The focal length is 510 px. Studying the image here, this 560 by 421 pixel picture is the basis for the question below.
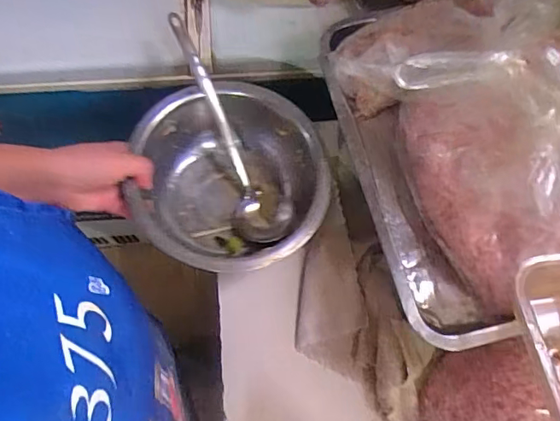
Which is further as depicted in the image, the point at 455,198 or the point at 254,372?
the point at 254,372

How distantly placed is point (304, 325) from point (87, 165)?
301 mm

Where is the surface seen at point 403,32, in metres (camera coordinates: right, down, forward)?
(0.121, -0.175, 0.514)

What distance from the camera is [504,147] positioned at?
1.553 feet

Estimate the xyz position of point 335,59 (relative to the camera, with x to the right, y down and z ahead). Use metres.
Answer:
(0.061, -0.168, 0.574)

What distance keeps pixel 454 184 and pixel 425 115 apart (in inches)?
2.99

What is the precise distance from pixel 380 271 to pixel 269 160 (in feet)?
0.635

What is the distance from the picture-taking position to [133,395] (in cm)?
27.6

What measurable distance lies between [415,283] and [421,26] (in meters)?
0.256

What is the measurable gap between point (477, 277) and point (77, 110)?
57.7 cm

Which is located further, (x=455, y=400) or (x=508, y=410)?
(x=455, y=400)

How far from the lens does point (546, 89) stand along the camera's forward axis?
443mm

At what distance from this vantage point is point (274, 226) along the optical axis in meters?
0.597

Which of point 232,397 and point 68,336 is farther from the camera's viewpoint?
point 232,397

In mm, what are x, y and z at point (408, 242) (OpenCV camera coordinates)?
(134, 34, 544)

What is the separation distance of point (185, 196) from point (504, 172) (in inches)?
14.03

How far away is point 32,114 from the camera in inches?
28.93

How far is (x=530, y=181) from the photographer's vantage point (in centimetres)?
44.4

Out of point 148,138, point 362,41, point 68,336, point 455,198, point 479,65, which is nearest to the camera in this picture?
point 68,336

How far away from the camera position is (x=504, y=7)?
45.0 centimetres

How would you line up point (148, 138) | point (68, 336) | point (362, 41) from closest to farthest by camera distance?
point (68, 336) < point (362, 41) < point (148, 138)

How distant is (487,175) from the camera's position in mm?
481

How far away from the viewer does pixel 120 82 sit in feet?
2.266
